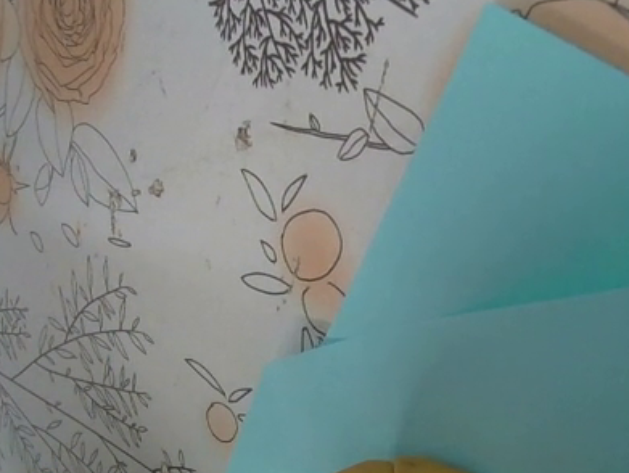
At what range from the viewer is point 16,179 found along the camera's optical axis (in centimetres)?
16.1

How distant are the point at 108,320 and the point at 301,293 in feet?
0.191

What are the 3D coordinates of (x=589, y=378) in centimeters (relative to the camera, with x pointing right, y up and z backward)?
(3.1, -1.6, -6.7)

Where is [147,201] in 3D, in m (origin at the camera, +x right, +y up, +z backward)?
(-0.031, 0.006, -0.126)

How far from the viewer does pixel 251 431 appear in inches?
4.41

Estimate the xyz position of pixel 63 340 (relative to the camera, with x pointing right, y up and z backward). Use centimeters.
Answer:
(-5.8, -2.4, -15.6)

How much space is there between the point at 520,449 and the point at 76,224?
0.108 metres

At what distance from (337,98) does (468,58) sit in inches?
0.86

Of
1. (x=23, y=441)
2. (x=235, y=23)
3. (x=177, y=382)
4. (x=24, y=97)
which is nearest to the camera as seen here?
(x=235, y=23)

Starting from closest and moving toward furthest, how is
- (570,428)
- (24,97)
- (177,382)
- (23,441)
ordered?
(570,428), (177,382), (24,97), (23,441)

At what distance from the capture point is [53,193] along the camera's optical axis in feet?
0.491

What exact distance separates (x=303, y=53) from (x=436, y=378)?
5.1 centimetres

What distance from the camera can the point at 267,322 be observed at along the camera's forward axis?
108 mm

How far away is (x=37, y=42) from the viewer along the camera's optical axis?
14.6cm

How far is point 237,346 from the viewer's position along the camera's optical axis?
0.373 feet

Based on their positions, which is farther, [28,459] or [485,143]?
[28,459]

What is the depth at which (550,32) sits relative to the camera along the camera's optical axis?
2.75 inches

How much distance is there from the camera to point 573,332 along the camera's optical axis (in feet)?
0.224

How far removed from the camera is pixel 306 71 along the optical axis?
0.314ft

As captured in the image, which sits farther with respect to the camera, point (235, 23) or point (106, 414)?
point (106, 414)

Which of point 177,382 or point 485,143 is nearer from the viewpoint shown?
point 485,143

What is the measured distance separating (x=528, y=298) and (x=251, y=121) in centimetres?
5.4

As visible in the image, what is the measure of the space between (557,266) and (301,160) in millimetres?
43
